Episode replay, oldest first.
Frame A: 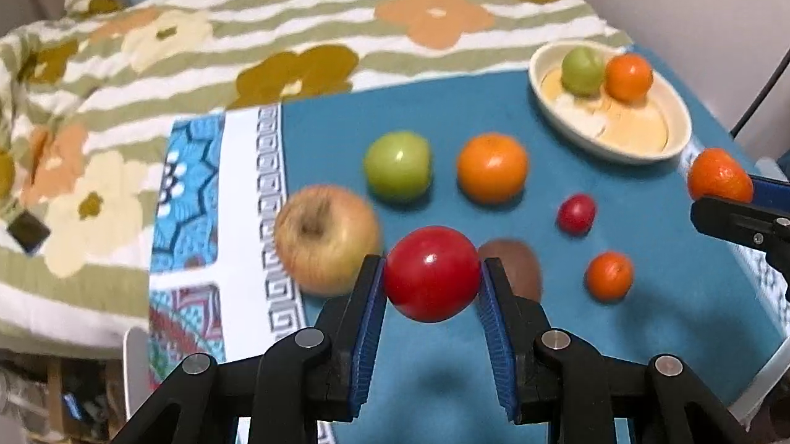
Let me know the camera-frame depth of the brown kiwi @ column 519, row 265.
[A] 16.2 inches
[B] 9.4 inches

B

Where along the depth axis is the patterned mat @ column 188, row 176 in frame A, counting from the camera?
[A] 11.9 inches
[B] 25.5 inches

A

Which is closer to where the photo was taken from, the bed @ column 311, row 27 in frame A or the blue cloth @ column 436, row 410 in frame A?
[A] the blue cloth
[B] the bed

A

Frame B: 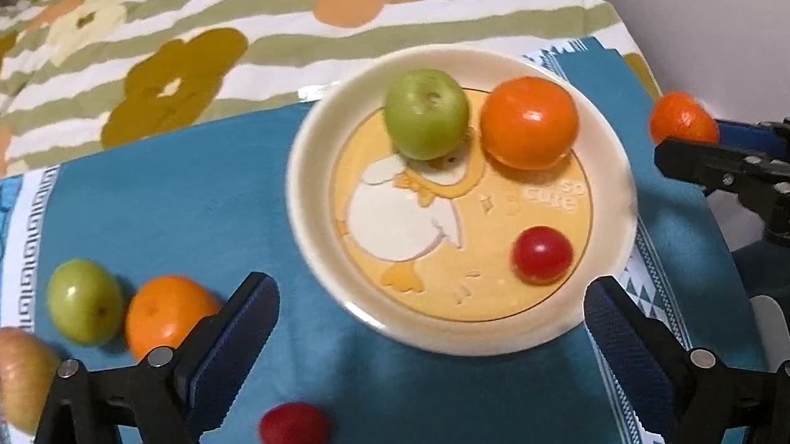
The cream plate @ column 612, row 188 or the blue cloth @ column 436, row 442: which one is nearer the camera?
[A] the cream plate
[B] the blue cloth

B

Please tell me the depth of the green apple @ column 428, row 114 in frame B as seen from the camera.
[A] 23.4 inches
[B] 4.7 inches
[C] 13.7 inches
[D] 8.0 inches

D

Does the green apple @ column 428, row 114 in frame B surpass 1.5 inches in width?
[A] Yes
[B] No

A

